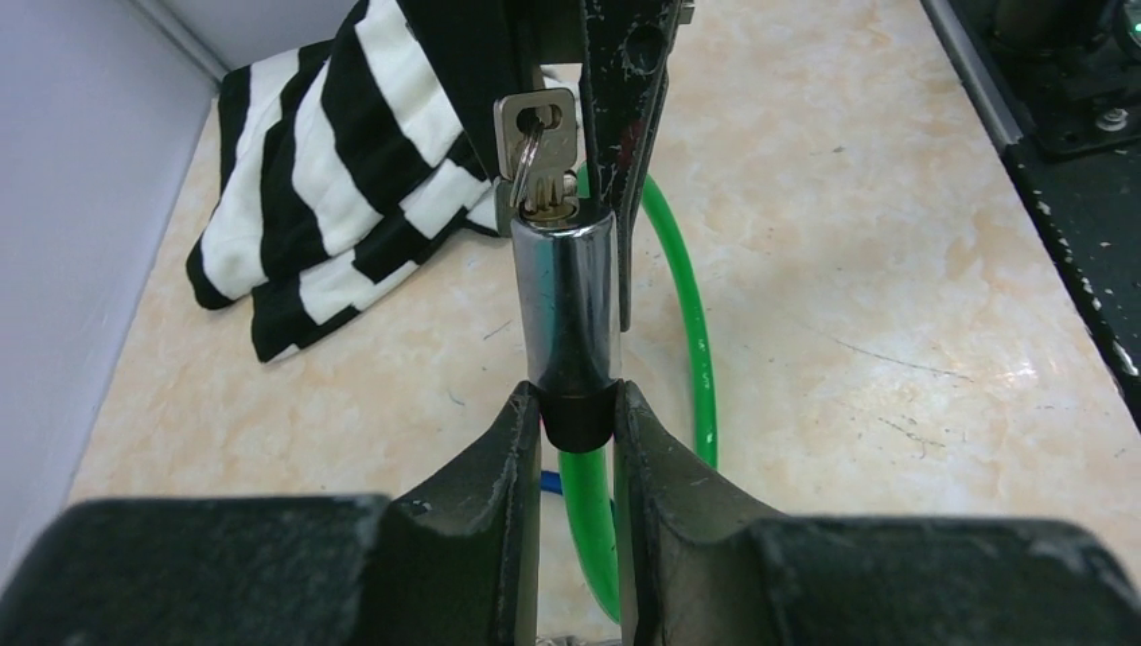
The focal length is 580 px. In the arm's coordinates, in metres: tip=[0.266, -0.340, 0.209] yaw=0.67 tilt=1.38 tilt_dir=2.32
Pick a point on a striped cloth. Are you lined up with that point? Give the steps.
Striped cloth: pixel (354, 181)
Where the gripper would land if lowered straight down: (579, 398)
Offset right in the image ≈ -0.243 m
Offset up in the image ≈ 0.263 m
Image right, in the arm's axes = (cos(yaw), sin(yaw)) = (cos(0.67), sin(0.67)) = (0.784, 0.621)
Image up, in the arm's axes = (-sin(yaw), cos(yaw)) = (-0.621, 0.784)
Move = offset right · image right + offset up · image up = -0.243 · (0.784, 0.621) + 0.263 · (-0.621, 0.784) = (-0.354, 0.055) m
Target = tip + move = (0.266, -0.340) + (-0.354, 0.055) = (-0.088, -0.285) m
Distance to move = √((-0.354)² + 0.055²) = 0.358 m
Lined up (within 0.02 m)? 0.358 ≥ 0.02, so no
